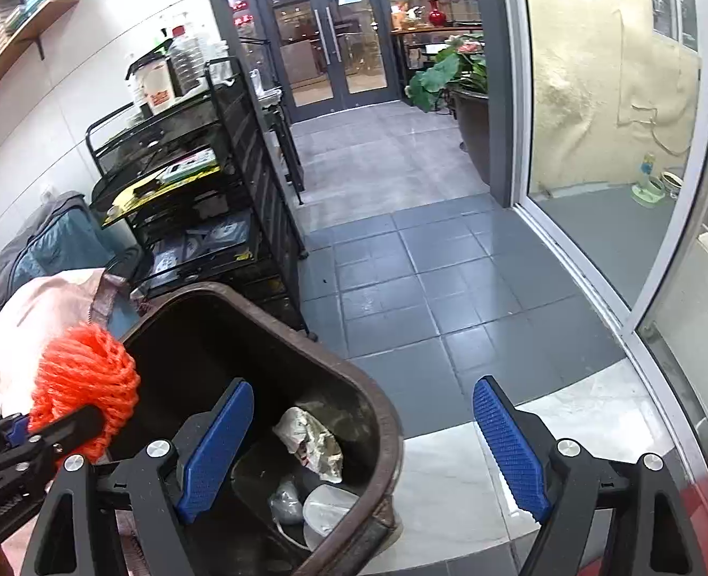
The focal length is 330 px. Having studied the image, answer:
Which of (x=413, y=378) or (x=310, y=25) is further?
(x=310, y=25)

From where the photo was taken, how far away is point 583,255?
1.00m

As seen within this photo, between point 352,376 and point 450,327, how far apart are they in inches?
33.49

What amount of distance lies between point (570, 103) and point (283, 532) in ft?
5.50

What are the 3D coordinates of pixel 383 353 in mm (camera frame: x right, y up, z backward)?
(89, -202, -1000)

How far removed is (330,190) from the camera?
2.16 metres

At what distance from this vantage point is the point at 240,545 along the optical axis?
13.53 inches

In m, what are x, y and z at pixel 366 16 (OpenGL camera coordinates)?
(0.110, 3.303, -3.001)

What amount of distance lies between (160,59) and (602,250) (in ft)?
4.90

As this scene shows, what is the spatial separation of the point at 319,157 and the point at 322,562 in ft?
9.43

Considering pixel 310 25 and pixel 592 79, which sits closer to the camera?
pixel 592 79

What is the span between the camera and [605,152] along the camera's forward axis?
1.18 meters

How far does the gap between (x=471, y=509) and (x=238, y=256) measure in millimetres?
814

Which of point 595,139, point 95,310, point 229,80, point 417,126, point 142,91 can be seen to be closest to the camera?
point 95,310

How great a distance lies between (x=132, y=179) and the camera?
2.092ft

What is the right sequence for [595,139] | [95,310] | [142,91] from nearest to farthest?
1. [95,310]
2. [142,91]
3. [595,139]

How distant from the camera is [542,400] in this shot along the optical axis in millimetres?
757

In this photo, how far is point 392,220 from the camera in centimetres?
153.8

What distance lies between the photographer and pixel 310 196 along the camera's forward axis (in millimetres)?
2138

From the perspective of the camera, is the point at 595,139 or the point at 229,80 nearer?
the point at 229,80

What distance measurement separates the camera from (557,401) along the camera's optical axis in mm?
737

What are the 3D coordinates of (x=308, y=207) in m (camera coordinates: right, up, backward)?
(-0.291, 0.507, -2.038)

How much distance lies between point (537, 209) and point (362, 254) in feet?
2.62
